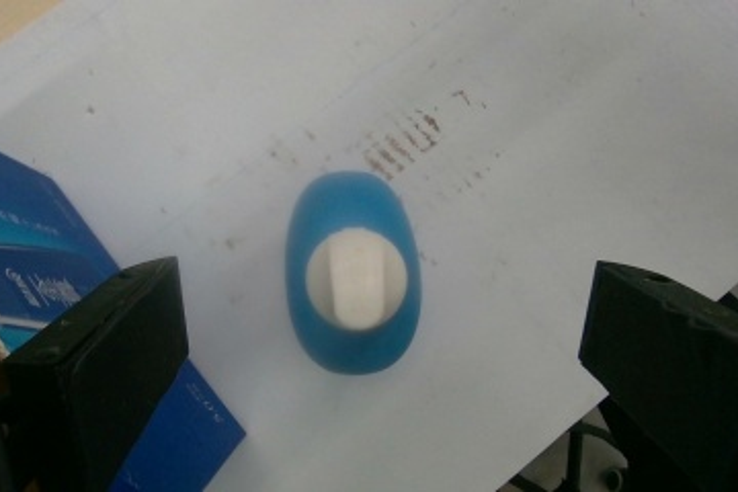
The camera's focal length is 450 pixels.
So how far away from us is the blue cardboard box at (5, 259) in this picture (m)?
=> approx. 0.202 m
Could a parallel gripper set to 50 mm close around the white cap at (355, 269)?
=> yes
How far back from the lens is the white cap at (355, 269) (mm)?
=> approx. 135 mm
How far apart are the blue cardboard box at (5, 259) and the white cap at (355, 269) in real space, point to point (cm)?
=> approx. 17.2 cm
